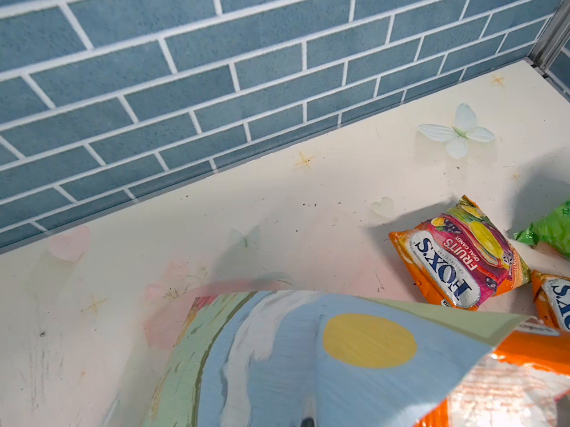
Input: I'm curious, is the candy packet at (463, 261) wider than 9 cm? Return a boolean.
Output: true
Input: which way must the candy packet travel sideways to end up centred in the photo?
Output: left
